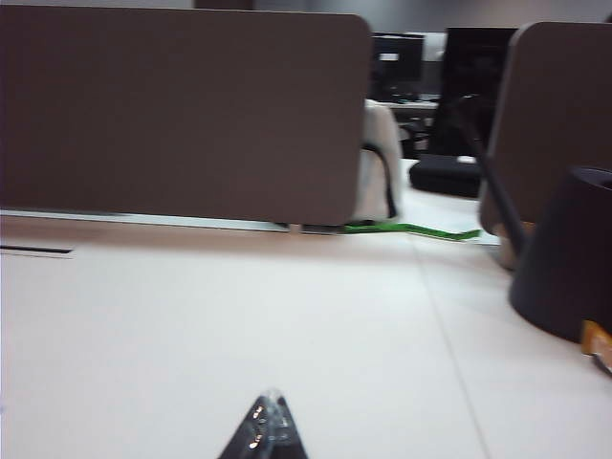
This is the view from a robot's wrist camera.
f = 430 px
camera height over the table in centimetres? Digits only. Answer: 26.9
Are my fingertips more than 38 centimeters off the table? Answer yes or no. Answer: no
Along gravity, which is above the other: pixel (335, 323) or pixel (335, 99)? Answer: pixel (335, 99)
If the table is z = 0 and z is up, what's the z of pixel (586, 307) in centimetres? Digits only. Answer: 4.4
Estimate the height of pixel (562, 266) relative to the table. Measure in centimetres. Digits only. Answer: 7.7
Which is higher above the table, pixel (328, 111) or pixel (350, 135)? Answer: pixel (328, 111)
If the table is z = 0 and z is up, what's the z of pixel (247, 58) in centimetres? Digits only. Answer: 27.8
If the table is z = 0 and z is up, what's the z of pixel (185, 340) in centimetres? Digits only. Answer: 0.0
